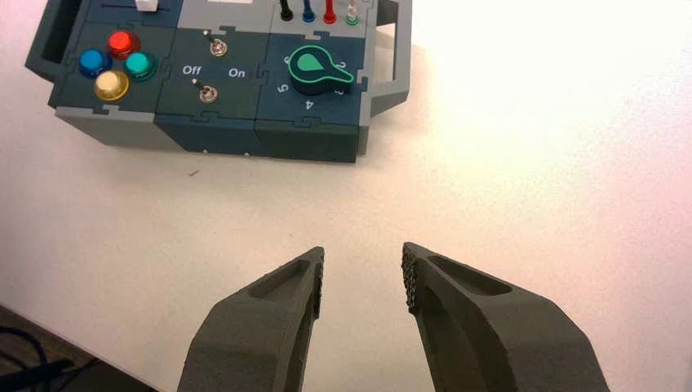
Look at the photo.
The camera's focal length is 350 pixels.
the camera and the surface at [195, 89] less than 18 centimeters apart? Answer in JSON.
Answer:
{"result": false}
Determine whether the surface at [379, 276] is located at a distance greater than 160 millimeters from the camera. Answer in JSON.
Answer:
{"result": true}
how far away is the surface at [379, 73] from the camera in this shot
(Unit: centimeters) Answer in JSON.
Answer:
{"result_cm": 43.7}
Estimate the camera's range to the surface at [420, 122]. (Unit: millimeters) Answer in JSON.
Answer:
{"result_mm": 425}
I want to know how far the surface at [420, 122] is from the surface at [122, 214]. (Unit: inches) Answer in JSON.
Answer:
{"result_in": 14.5}
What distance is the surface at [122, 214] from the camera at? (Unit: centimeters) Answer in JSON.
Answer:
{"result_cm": 40.0}
